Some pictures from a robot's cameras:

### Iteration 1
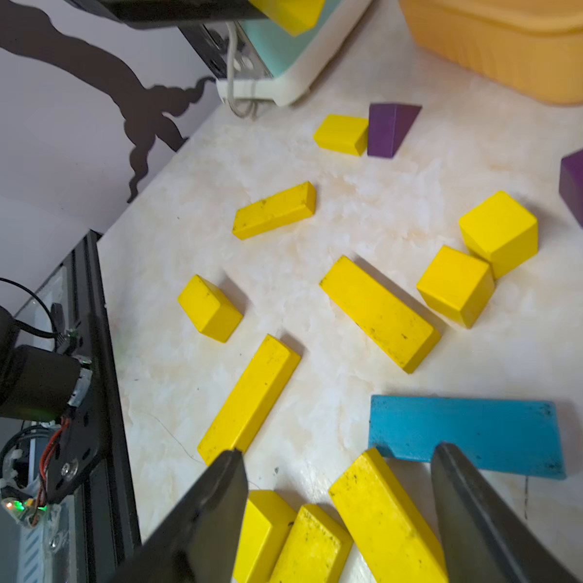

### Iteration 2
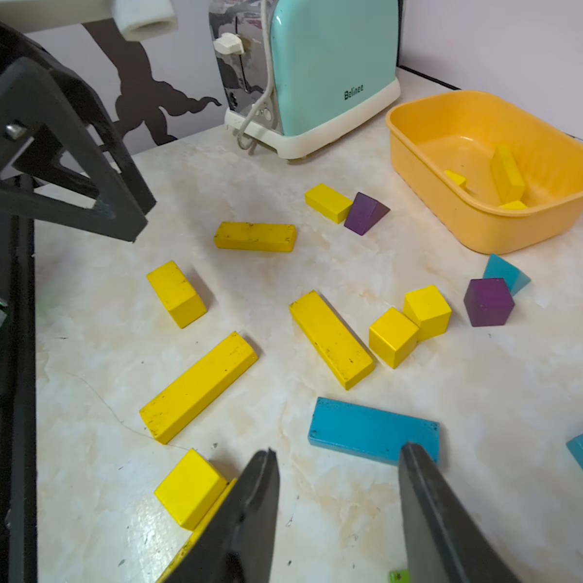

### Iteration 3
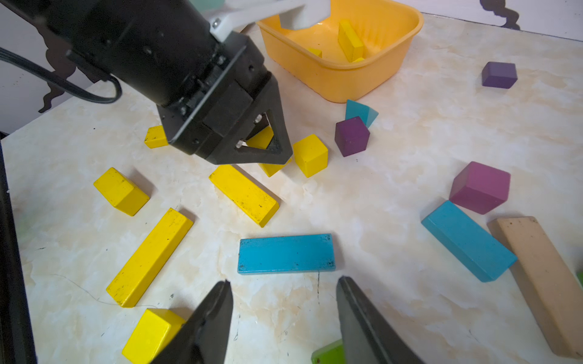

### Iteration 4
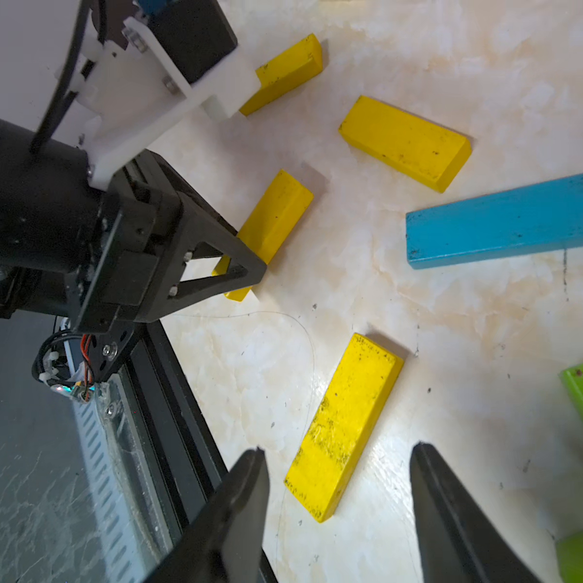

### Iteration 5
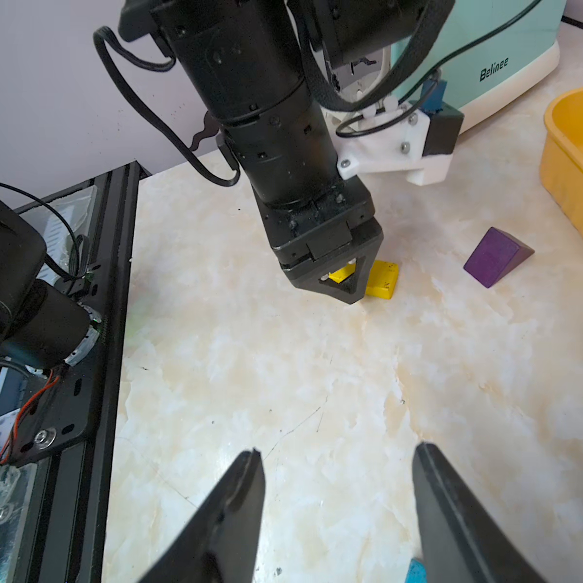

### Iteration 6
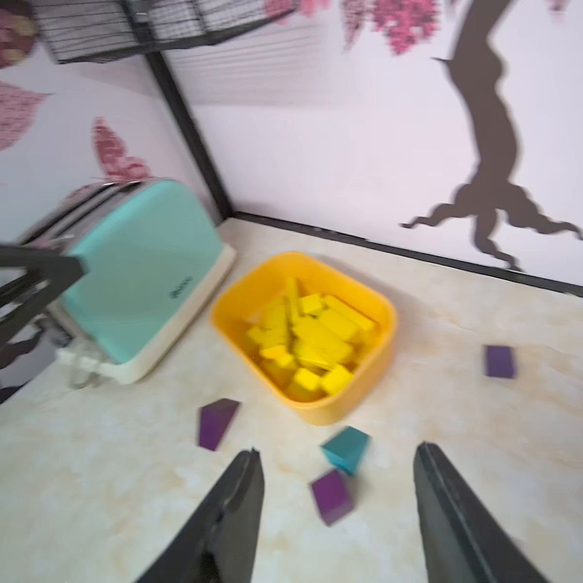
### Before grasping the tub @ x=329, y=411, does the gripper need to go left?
Yes

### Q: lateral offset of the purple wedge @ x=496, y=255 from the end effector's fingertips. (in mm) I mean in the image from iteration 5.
132 millimeters to the right

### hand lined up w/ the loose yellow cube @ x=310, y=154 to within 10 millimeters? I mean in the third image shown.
No

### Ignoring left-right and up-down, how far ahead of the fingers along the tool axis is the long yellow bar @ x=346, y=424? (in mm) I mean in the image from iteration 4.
65 millimeters

